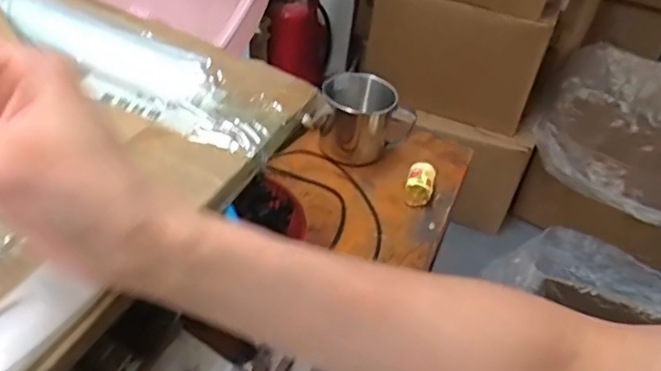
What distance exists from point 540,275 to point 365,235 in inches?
19.52

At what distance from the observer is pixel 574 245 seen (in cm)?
91.5

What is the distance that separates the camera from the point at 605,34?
1.993 meters

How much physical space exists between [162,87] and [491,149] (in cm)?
125.5

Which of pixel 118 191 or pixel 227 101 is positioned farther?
pixel 227 101

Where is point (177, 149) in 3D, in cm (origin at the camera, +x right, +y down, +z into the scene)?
(-8.9, -2.1, 33.0)

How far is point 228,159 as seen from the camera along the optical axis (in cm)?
32.7

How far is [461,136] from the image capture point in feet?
4.928

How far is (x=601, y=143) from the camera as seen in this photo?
4.686 ft

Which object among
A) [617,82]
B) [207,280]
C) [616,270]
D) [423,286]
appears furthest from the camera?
[617,82]

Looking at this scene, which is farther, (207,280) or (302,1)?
(302,1)

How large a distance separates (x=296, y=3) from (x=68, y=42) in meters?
1.532

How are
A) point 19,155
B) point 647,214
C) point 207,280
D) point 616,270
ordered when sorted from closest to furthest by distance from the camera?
1. point 19,155
2. point 207,280
3. point 616,270
4. point 647,214

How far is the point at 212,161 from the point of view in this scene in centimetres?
32.6

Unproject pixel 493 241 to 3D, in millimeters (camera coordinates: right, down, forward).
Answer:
(442, 152, 1544)

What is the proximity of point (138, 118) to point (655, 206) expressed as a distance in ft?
4.423

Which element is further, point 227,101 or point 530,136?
point 530,136

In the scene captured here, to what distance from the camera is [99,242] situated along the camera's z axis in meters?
0.199

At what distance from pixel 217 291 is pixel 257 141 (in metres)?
0.137

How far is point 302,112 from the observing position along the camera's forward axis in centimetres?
38.7

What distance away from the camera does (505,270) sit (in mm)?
863

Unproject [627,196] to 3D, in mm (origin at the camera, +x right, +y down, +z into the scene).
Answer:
(704, 27, 1344)

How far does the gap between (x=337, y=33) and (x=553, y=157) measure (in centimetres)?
85.6
